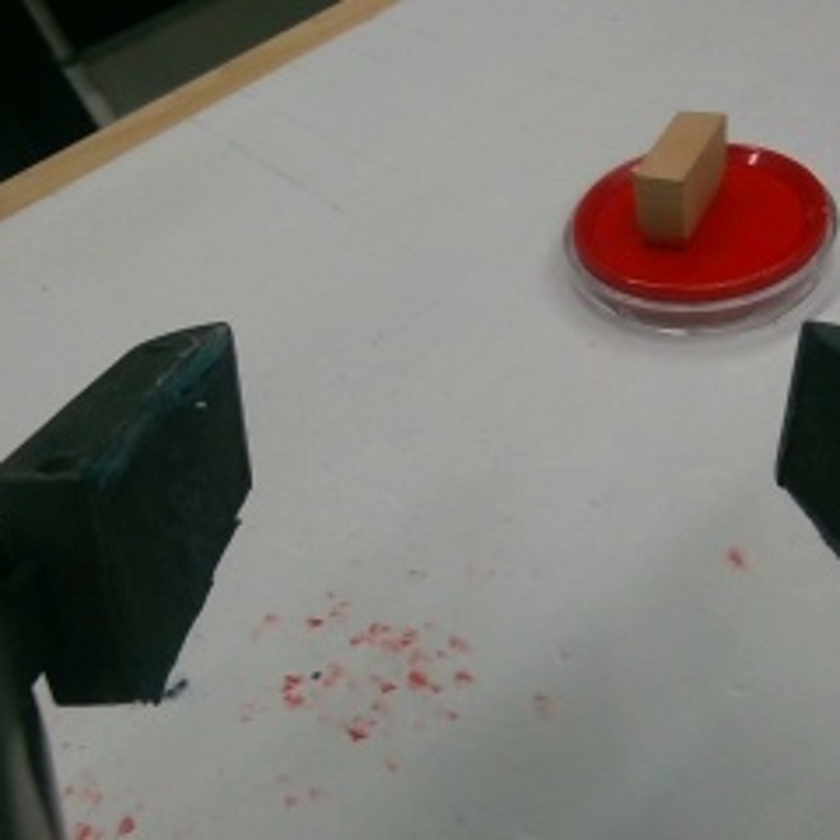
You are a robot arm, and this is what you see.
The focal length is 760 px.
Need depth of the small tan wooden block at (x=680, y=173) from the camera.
From the viewpoint of this photo, the small tan wooden block at (x=680, y=173) is 0.205 m away.
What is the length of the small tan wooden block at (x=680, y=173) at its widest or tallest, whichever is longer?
End to end, the small tan wooden block at (x=680, y=173) spans about 0.040 m.
